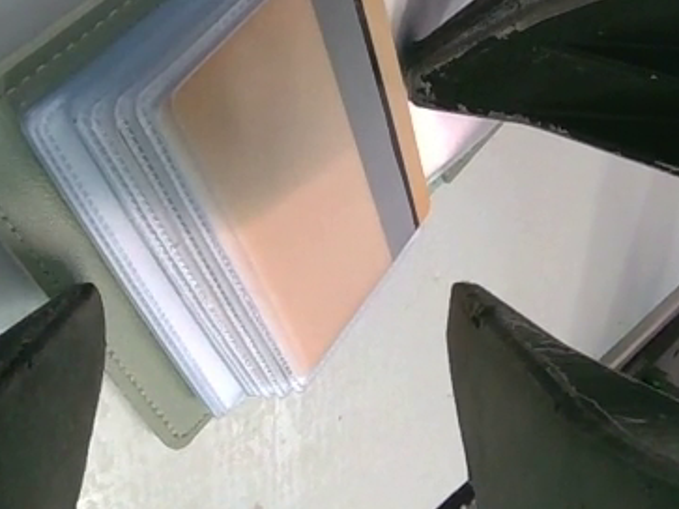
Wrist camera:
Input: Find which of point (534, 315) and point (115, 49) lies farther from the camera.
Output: point (534, 315)
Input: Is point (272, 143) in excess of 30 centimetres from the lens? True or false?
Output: false
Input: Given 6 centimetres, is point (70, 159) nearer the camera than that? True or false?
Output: false
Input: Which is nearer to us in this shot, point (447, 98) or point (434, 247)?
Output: point (447, 98)
